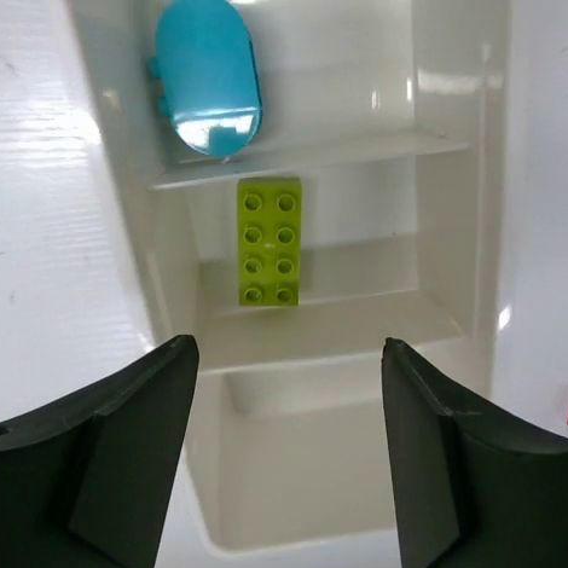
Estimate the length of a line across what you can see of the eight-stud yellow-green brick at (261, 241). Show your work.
Actual span ≈ 3.1 cm
Edges: (237, 241), (300, 241)
Apparent span = 300 - 237 = 63 px
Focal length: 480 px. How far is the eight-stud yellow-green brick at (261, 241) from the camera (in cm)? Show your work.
Depth = focal length × actual span / apparent span = 480 × 3.1 / 63 = 23.6 cm
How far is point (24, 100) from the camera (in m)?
0.23
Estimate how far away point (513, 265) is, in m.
0.28
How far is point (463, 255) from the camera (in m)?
0.21
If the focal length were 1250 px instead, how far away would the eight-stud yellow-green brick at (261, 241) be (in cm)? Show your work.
Depth = focal length × actual span / apparent span = 1250 × 3.1 / 63 = 61.5 cm
